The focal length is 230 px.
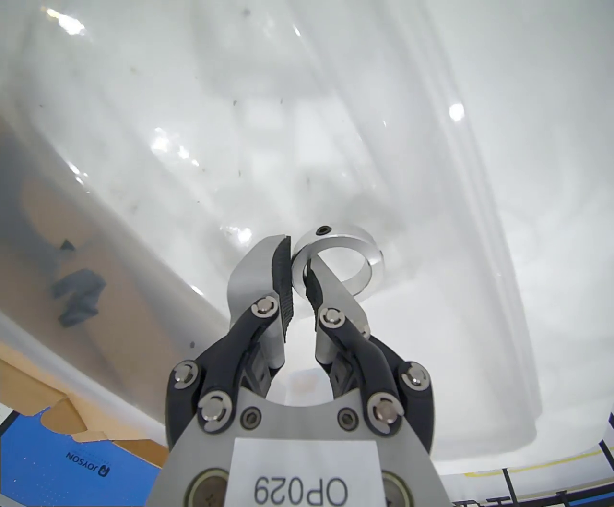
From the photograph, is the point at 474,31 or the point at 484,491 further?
the point at 484,491

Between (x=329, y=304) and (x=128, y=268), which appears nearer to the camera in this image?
(x=329, y=304)

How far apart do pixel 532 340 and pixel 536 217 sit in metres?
0.112

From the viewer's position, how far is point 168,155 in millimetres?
137

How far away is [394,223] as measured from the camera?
0.138 m

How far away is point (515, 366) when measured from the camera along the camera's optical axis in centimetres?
18.8

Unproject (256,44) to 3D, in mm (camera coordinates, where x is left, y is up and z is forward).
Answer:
(19, 100, 102)

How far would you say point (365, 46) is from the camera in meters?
0.097

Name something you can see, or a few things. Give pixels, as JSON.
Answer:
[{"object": "metal ring", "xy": [374, 262]}]

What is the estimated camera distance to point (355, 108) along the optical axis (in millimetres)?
110

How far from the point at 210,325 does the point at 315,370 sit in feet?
0.372

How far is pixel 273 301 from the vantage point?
0.309 feet

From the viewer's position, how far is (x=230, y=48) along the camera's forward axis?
0.342 feet

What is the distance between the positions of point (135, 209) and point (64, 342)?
0.093 meters

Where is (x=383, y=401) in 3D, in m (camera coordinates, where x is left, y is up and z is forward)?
(-0.024, -0.039, 0.063)

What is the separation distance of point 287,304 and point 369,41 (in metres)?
0.127

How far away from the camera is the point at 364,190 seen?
131 mm

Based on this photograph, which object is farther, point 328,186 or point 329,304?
point 328,186
